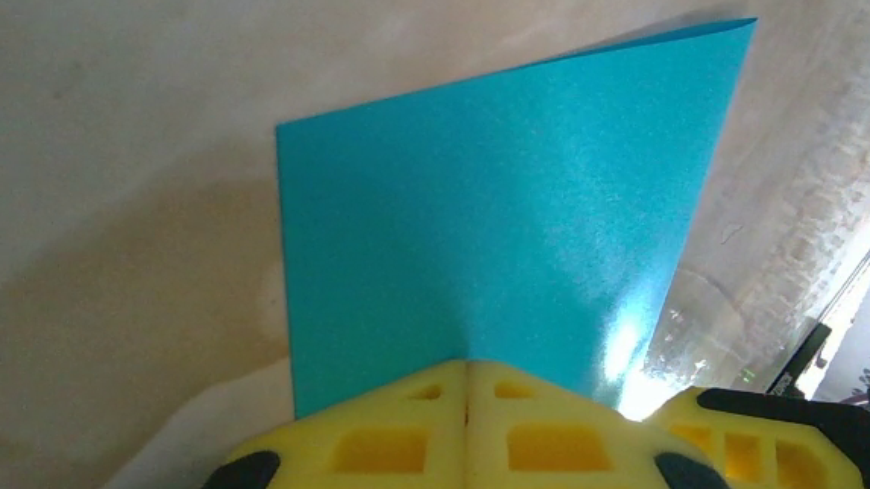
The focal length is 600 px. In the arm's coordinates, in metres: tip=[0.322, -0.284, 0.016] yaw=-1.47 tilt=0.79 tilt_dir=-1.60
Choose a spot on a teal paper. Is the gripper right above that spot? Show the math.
Teal paper: pixel (498, 216)
Spot straight below the gripper: (458, 384)
Error right in the picture: about 0.006 m
Error up in the picture: about 0.030 m
Picture right, in the arm's axes = (cos(yaw), sin(yaw)) = (cos(-1.47), sin(-1.47)) = (0.101, -0.995)
Picture up, in the arm's axes = (-sin(yaw), cos(yaw)) = (0.995, 0.101)
Move = error right * picture right + error up * picture up = 0.006 * (0.101, -0.995) + 0.030 * (0.995, 0.101) = (0.030, -0.003) m
New position = tip + move = (0.322, -0.284) + (0.030, -0.003) = (0.352, -0.287) m
Length of the move = sqrt(0.030^2 + (-0.003)^2) = 0.030 m
Lined up (within 0.02 m)? 0.030 >= 0.02, so no
